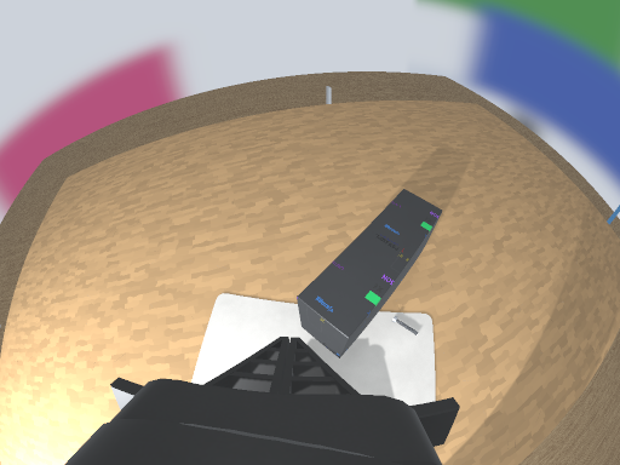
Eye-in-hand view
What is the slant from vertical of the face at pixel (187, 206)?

around 90 degrees

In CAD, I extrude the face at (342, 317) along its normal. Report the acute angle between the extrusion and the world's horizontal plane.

around 90 degrees

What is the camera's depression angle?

around 50 degrees

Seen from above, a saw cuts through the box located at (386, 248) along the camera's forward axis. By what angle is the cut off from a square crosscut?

around 48 degrees

